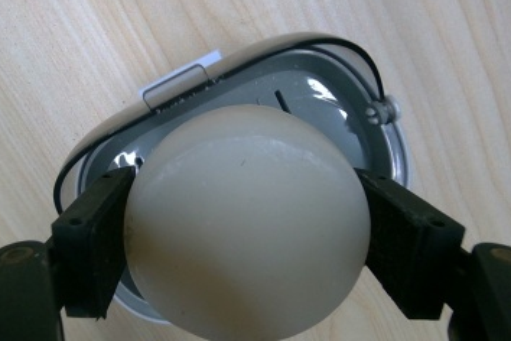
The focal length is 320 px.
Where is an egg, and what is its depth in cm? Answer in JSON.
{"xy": [247, 217], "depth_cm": 7.4}
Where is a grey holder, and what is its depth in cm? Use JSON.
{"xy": [332, 103], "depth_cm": 11.5}
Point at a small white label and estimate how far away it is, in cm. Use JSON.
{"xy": [211, 58], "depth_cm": 15.5}
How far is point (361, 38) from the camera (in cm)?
15.2
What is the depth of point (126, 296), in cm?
11.2
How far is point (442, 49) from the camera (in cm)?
15.3
